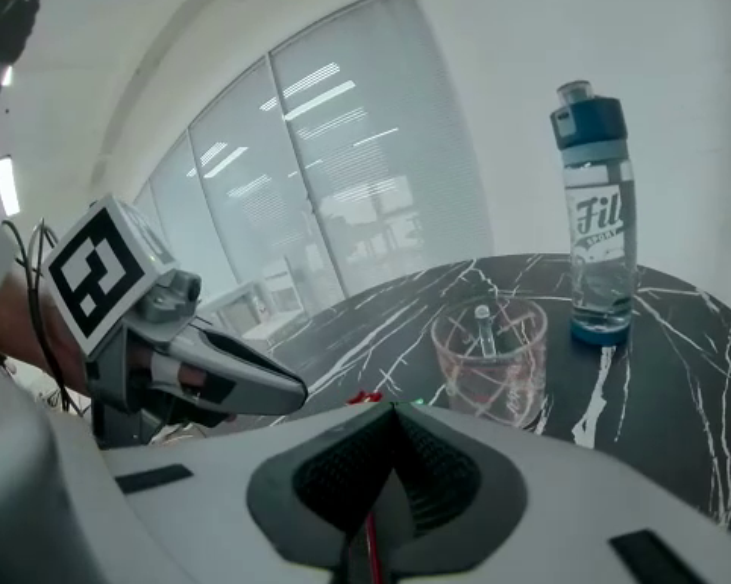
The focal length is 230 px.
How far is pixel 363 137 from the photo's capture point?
1258 mm

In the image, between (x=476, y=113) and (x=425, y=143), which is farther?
(x=425, y=143)

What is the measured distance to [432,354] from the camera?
0.287 m

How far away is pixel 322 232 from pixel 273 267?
52.0 centimetres

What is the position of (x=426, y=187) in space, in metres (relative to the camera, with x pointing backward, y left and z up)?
(-1.246, -0.350, 0.621)

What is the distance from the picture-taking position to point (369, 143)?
1.260 m

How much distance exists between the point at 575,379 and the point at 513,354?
0.121m

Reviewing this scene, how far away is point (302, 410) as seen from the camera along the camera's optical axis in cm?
27.4

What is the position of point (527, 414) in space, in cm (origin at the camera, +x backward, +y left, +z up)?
(-14.2, -12.6, -10.0)

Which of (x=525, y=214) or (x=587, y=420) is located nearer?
(x=587, y=420)

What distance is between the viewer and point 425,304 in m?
0.436

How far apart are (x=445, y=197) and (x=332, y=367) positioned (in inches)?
48.15

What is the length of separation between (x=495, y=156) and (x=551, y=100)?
17.66 inches

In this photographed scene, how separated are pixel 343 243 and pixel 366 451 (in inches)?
62.34

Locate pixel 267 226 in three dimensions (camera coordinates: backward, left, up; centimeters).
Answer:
(-176.8, 79.1, 51.7)

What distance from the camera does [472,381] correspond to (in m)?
0.142

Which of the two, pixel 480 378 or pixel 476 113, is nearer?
pixel 480 378

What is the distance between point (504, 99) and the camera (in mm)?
835

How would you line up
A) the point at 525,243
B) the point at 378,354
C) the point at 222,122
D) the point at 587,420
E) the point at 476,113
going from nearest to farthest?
1. the point at 587,420
2. the point at 378,354
3. the point at 476,113
4. the point at 525,243
5. the point at 222,122

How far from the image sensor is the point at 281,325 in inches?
65.21

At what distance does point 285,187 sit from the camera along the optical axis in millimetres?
1577

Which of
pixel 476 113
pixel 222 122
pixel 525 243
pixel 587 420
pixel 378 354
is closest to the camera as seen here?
pixel 587 420

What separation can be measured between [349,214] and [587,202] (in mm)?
1459
